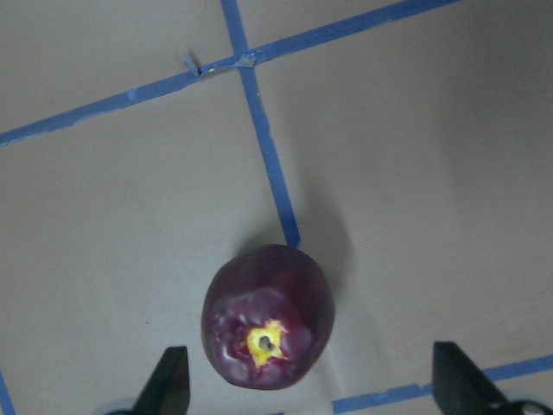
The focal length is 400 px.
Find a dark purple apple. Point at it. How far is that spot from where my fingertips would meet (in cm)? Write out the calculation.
Where the fingertips would meet: at (307, 352), depth ≈ 16.0 cm
Dark purple apple: at (268, 317), depth ≈ 20.4 cm
Ahead = object depth - fingertip depth = 20.4 - 16.0 = 4.4 cm
Right of the fingertips ≈ -1.7 cm
Down from the fingertips ≈ -0.2 cm
Distance = √(ahead² + right² + down²) = √(4.4² + (-1.7)² + (-0.2)²) = 4.7 cm
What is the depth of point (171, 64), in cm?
25.8
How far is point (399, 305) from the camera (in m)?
0.26
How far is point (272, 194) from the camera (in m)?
0.26
